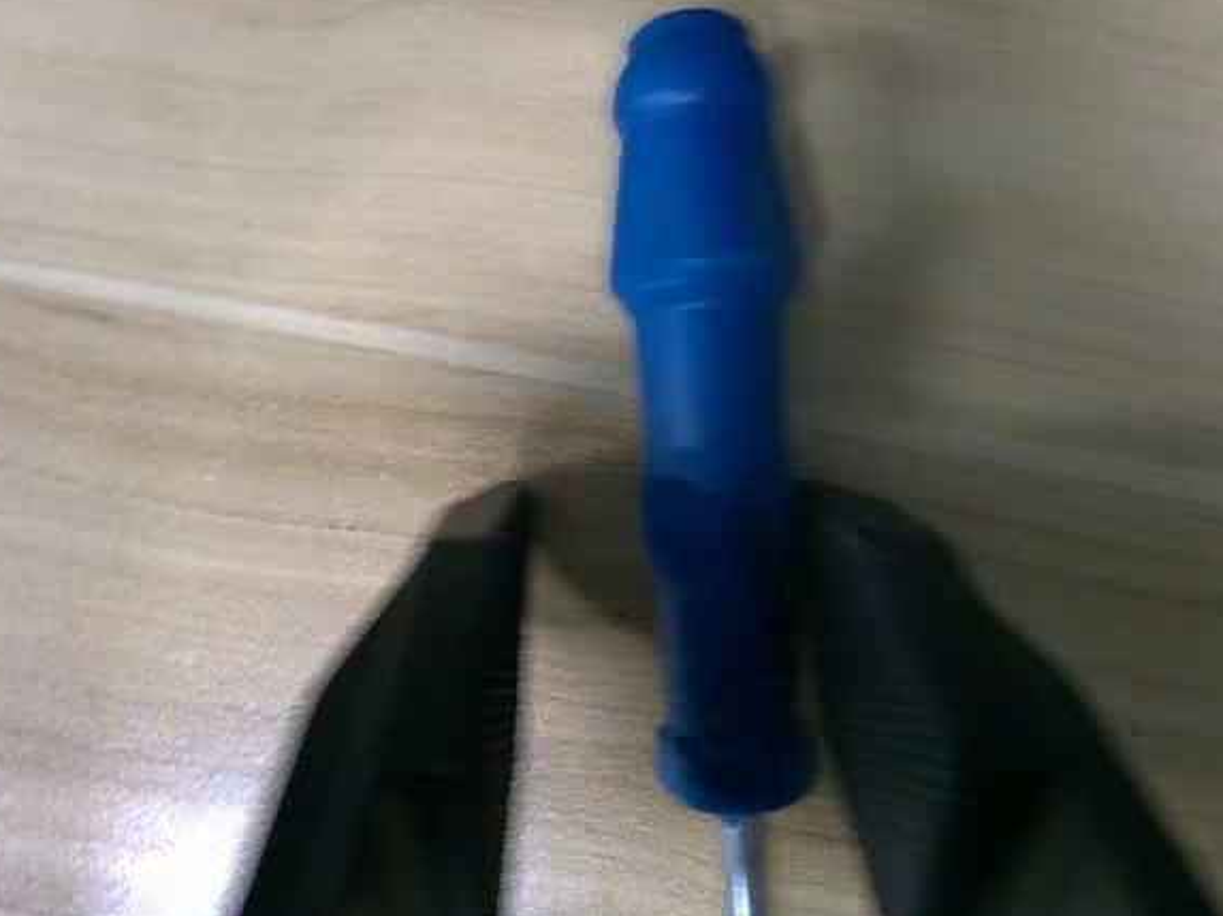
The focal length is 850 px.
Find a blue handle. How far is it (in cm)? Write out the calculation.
Position in the image: (705, 248)
Opposite edges: (696, 11), (723, 813)
Span in the image = sqrt((723 - 696)^2 + (813 - 11)^2) = 802 px
Real span ≈ 8.7 cm
Depth = focal length * real span / span in the image = 850 * 8.7 / 802 = 9.2 cm
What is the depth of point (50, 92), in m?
0.114
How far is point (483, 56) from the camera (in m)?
0.110
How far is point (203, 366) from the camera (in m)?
0.110
